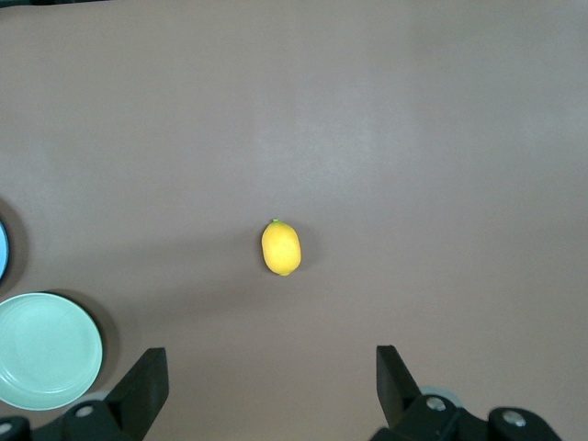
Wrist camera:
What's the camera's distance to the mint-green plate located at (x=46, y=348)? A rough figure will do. 58 centimeters.
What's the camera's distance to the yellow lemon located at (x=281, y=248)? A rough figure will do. 55 centimeters.
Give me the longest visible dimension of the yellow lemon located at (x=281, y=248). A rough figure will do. 9 centimeters.
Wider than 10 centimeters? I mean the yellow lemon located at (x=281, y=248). No.
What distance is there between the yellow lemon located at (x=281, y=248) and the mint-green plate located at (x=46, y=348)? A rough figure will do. 43 centimeters.
